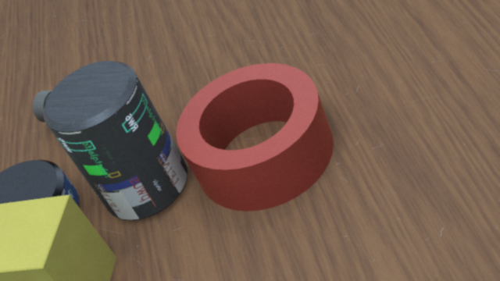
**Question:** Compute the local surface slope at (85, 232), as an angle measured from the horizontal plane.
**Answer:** 90°

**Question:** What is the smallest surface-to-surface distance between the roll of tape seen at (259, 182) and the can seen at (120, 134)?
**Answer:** 8mm

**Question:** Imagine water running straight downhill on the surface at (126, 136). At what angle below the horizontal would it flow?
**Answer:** 90°

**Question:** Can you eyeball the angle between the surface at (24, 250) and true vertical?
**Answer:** 90°

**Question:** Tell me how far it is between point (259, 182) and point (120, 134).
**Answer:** 105mm

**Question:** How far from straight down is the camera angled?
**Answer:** 48°

